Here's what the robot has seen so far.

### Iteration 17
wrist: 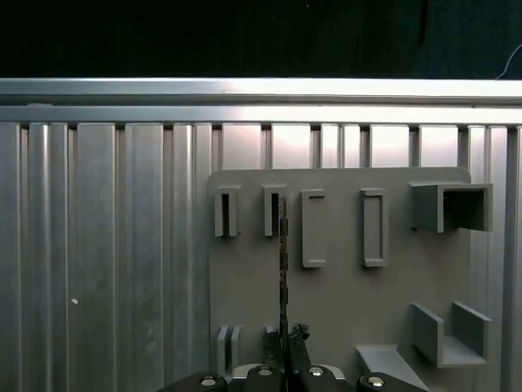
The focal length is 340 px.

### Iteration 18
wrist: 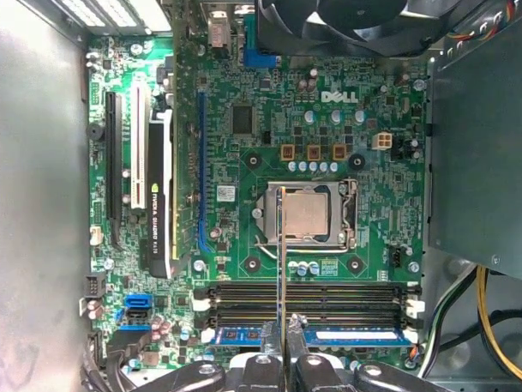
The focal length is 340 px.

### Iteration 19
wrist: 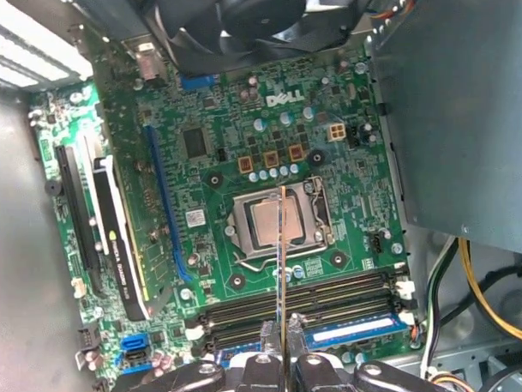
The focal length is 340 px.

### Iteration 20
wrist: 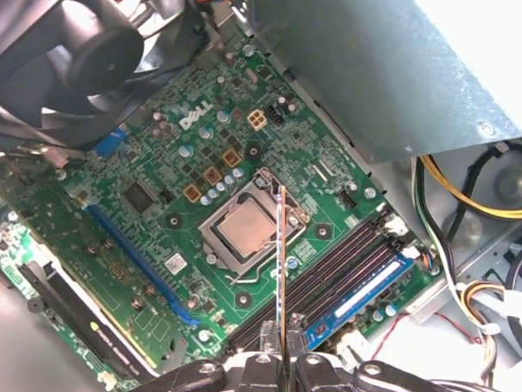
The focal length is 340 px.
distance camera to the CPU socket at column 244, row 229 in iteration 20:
23.7 centimeters.
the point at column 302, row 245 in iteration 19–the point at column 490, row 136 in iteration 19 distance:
13.3 centimeters.
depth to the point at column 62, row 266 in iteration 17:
27.4 centimeters.
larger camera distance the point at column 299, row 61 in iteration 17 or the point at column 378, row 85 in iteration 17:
The point at column 299, row 61 in iteration 17.
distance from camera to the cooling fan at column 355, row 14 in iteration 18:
15.1 centimeters.
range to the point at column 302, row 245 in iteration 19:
24.2 centimeters.
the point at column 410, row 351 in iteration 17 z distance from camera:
26.6 centimeters.
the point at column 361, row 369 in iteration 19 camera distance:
9.6 centimeters.
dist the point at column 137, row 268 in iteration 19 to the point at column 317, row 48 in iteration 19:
15.4 centimeters.
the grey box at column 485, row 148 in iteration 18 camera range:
19.4 centimeters.
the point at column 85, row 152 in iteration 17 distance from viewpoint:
27.4 centimeters.
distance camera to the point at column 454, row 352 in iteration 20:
25.9 centimeters.
